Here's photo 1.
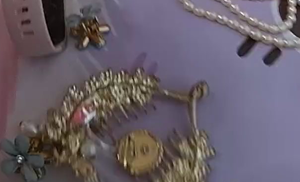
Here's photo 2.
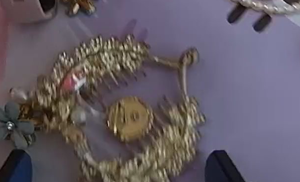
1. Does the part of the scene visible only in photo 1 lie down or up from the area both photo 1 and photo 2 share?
up
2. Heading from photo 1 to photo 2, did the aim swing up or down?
down
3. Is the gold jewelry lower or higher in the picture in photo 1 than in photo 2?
lower
